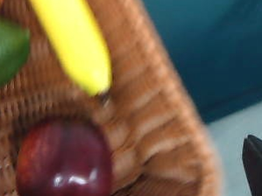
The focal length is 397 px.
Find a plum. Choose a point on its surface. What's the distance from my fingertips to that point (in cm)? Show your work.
Where the fingertips would meet: pixel (112, 149), depth ≈ 12.3 cm
Plum: pixel (65, 164), depth ≈ 24.3 cm
Ahead = object depth − fingertip depth = 24.3 − 12.3 = 12.0 cm
Right of the fingertips ≈ -2.8 cm
Down from the fingertips ≈ 3.8 cm
Straight-line distance = √(ahead² + right² + down²) = √(12.0² + (-2.8)² + 3.8²) = 12.9 cm
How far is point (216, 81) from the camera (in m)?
0.359
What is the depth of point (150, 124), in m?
0.297
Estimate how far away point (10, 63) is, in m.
0.280
